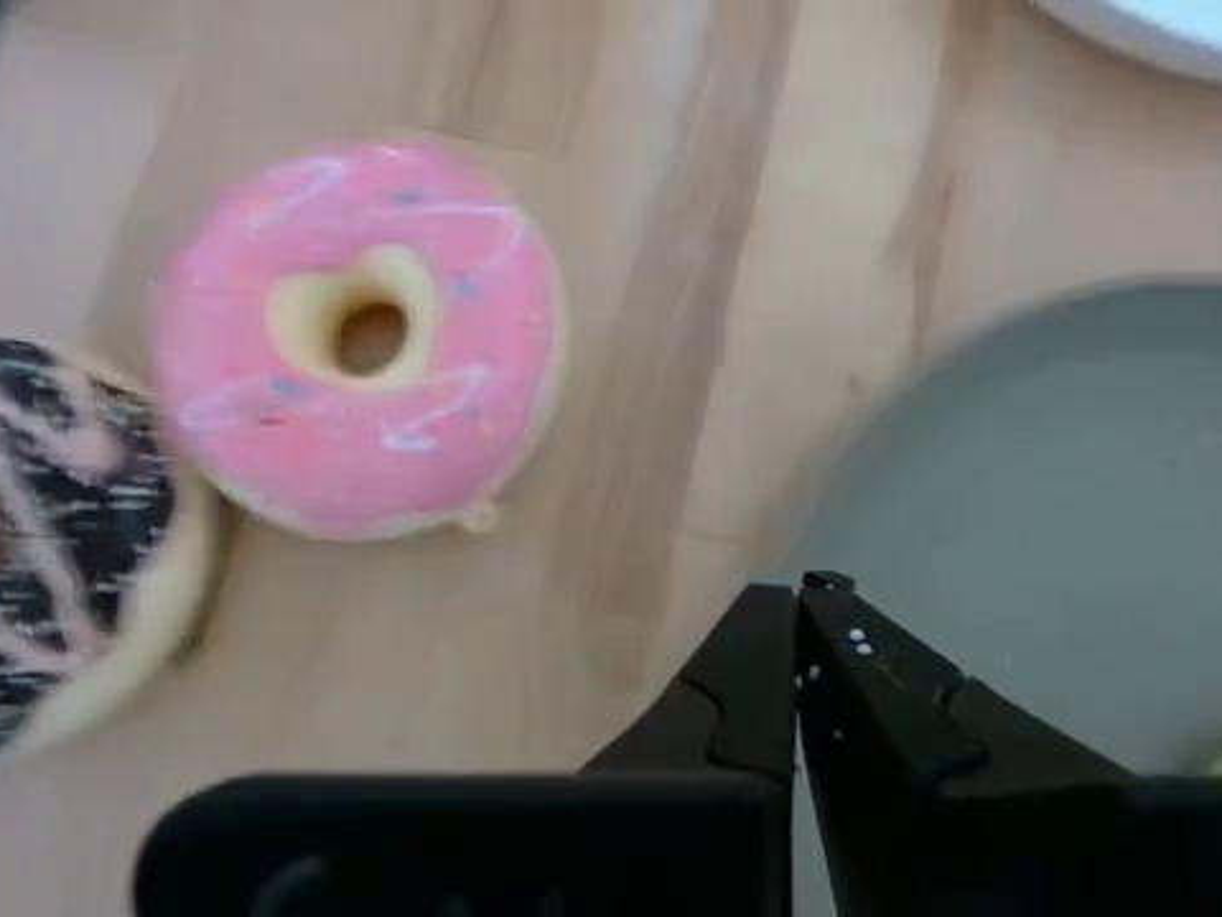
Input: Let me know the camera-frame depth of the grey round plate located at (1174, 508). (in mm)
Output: The grey round plate located at (1174, 508) has a depth from the camera of 185 millimetres.
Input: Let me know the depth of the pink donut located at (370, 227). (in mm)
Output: The pink donut located at (370, 227) has a depth from the camera of 161 millimetres.
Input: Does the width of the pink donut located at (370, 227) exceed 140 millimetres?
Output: No.
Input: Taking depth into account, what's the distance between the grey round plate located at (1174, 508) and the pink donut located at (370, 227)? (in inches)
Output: A straight line from the grey round plate located at (1174, 508) to the pink donut located at (370, 227) would be 7.2 inches long.
